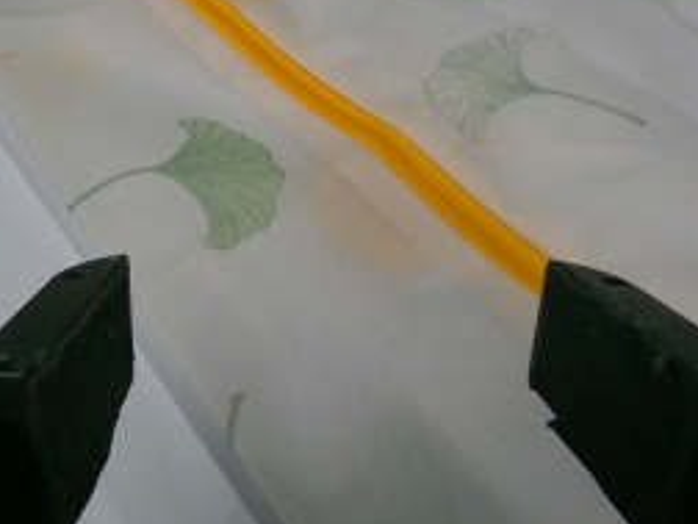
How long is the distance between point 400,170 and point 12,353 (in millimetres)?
124

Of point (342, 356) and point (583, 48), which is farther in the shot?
point (583, 48)

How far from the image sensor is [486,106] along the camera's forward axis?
18.4 cm

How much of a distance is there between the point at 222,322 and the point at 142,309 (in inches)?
0.85

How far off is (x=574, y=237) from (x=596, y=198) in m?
0.015

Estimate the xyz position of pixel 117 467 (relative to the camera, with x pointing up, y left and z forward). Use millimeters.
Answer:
(-44, 50, 125)

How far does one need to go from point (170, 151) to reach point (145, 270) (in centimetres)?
4.3

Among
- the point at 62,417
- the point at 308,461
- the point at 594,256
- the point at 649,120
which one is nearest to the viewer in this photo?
the point at 62,417

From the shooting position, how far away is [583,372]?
3.50 inches

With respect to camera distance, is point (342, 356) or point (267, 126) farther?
point (267, 126)

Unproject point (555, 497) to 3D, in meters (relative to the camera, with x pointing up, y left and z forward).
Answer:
(-0.045, -0.039, 0.122)

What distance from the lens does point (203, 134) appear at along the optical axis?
0.593 ft

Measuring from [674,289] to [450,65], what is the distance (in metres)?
0.094

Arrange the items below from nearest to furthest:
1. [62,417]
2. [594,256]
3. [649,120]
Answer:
[62,417] < [594,256] < [649,120]

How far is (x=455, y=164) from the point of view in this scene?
0.561 feet

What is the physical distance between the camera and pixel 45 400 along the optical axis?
0.062 m

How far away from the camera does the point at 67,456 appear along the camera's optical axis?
66mm

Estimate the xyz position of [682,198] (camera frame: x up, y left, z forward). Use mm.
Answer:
(16, -84, 163)

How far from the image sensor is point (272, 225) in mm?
160

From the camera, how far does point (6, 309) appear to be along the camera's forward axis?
147mm

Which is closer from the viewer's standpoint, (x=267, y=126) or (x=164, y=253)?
(x=164, y=253)

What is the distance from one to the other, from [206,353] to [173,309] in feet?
0.052

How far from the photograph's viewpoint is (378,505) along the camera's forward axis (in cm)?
12.1
